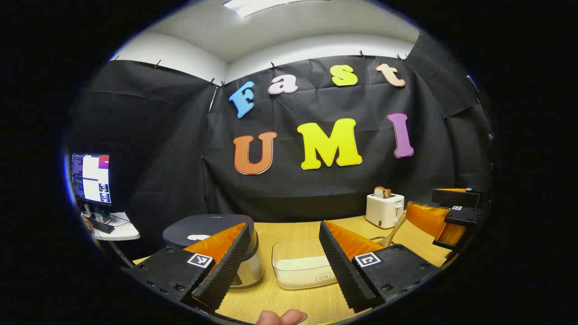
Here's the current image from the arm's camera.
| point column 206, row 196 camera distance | 36.7 inches |
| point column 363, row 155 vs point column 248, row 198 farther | Point column 248, row 198 |
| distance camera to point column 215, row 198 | 36.2 inches |
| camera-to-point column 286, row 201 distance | 30.6 inches |
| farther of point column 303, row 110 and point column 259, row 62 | Point column 259, row 62 |
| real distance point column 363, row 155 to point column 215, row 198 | 39.6 inches |
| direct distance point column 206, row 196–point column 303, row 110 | 38.1 inches |
